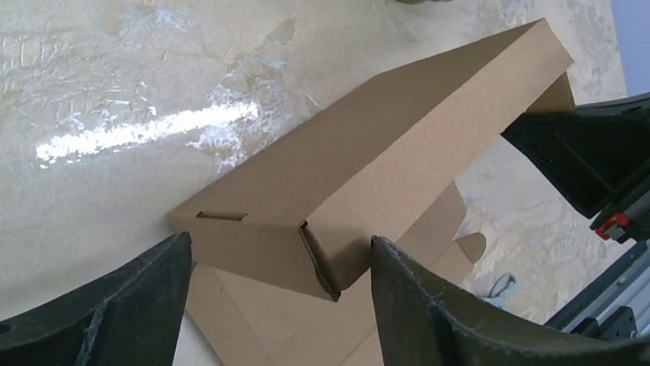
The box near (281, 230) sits 0.005 m from the gripper's fingertips.
